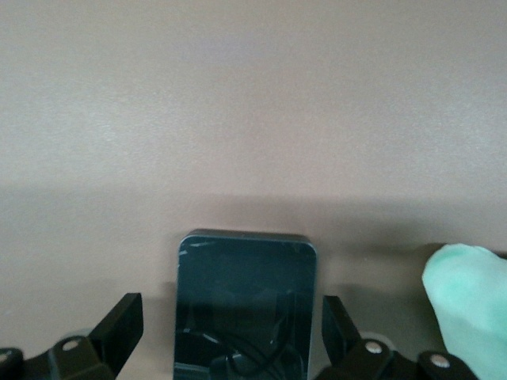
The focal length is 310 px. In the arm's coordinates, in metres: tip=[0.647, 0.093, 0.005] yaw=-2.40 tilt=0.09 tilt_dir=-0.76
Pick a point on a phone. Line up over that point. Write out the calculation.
Phone: pixel (245, 305)
Spot straight below the gripper: (235, 302)
Gap right in the picture: about 0.006 m
Gap up in the picture: about 0.000 m
Picture right, in the arm's axes = (cos(yaw), sin(yaw)) = (cos(-2.40), sin(-2.40)) = (-0.737, -0.675)
Picture up, in the arm's axes = (-sin(yaw), cos(yaw)) = (0.675, -0.737)
Move = gap right * picture right + gap up * picture up = 0.006 * (-0.737, -0.675) + 0.000 * (0.675, -0.737) = (-0.004, -0.004) m
New position = tip + move = (0.647, 0.093) + (-0.004, -0.004) = (0.643, 0.089) m
Distance to move = sqrt((-0.004)^2 + (-0.004)^2) = 0.006 m
Lined up already (within 0.02 m)? 0.006 < 0.02, so yes
